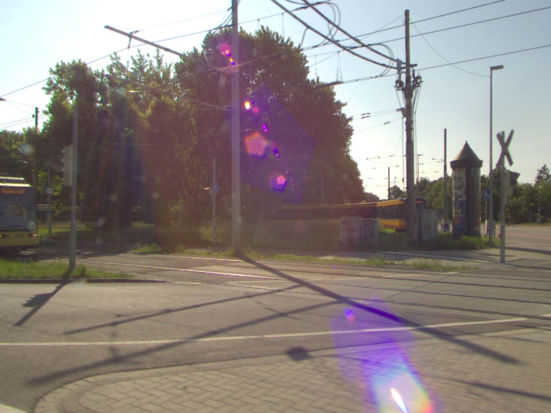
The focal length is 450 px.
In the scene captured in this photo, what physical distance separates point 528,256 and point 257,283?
507 inches

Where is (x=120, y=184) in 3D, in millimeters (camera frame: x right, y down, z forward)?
(-12750, -1687, 38626)

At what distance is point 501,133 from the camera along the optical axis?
15806mm

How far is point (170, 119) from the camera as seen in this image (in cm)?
3828

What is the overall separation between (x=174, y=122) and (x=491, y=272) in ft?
97.5

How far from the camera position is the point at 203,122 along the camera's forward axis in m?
44.9

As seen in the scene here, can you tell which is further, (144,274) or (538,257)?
(538,257)

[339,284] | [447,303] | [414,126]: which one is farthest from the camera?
[414,126]

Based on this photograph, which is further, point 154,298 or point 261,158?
point 261,158

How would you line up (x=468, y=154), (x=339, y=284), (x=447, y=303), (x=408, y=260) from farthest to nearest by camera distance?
(x=468, y=154) > (x=408, y=260) > (x=339, y=284) > (x=447, y=303)

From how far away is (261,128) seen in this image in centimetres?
3933

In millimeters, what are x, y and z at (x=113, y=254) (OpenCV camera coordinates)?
(-6829, 1986, 19771)

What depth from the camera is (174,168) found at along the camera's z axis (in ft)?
153

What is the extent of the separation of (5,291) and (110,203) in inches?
1216

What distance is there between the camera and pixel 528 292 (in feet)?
30.6

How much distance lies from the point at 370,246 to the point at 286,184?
27128 mm

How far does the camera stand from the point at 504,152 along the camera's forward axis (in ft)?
50.8

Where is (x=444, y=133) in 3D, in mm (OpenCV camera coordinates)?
(13499, -5629, 35650)

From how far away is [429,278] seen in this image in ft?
38.4

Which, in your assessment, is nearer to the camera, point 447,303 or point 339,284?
point 447,303

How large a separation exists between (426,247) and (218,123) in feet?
84.3

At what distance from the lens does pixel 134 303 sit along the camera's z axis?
27.7 feet

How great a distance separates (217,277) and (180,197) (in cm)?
4473
